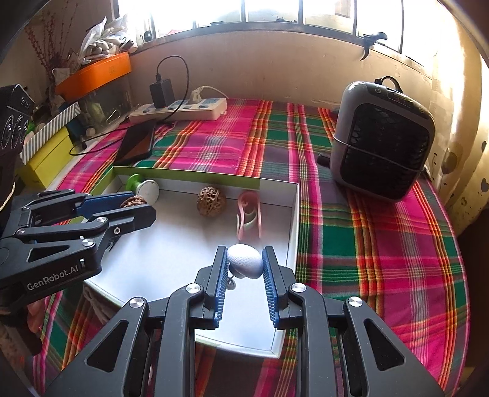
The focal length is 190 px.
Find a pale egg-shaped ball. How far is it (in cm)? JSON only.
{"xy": [244, 262], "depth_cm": 10.6}
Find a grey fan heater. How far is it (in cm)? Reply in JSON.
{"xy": [382, 137], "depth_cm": 14.2}
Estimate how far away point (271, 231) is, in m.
0.178
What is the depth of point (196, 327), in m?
0.066
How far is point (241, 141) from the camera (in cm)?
29.0
